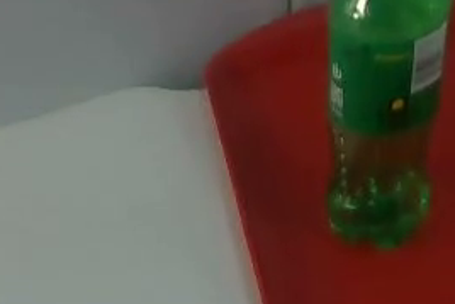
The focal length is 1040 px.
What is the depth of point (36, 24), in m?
0.73
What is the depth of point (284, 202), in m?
0.68
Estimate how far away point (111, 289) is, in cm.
64.8
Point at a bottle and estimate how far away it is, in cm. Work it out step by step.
Pixel: (391, 0)
Edge pixels: (330, 36), (443, 48)
Size in the image = sqrt((443 - 330)^2 + (48 - 36)^2) = 114 px
Physical size ≈ 5.7 cm
Depth = focal length * physical size / size in the image = 1040 * 5.7 / 114 = 52.0 cm
